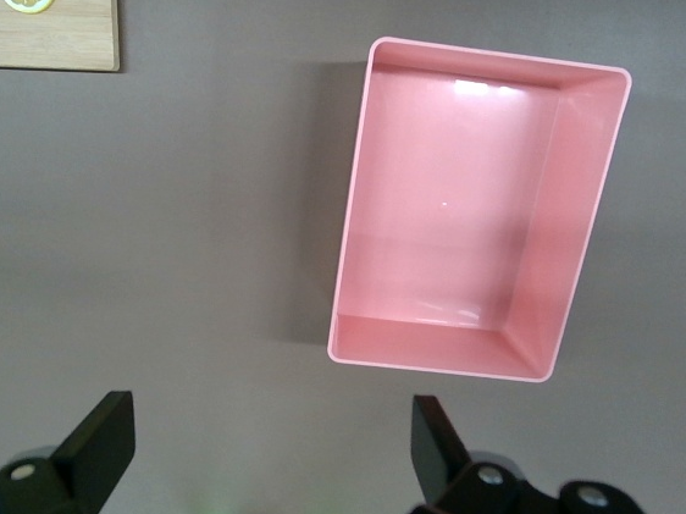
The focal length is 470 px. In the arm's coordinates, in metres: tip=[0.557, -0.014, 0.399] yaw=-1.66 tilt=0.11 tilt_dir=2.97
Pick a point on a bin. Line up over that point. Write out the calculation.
Bin: at (585, 216)
Going straight down, the gripper lands at: (298, 207)
Offset right in the picture: about 0.287 m
Offset up in the picture: about 0.001 m
Picture right, in the arm's axes = (cos(yaw), sin(yaw)) = (cos(-1.66), sin(-1.66)) = (-0.089, -0.996)
Picture up, in the arm's axes = (-sin(yaw), cos(yaw)) = (0.996, -0.089)
Move = offset right * picture right + offset up * picture up = 0.287 * (-0.089, -0.996) + 0.001 * (0.996, -0.089) = (-0.025, -0.286) m
Goal = tip + move = (0.557, -0.014) + (-0.025, -0.286) = (0.532, -0.300) m
Length of the move = sqrt((-0.025)^2 + (-0.286)^2) = 0.287 m
Already lined up (within 0.02 m)? 0.287 >= 0.02, so no
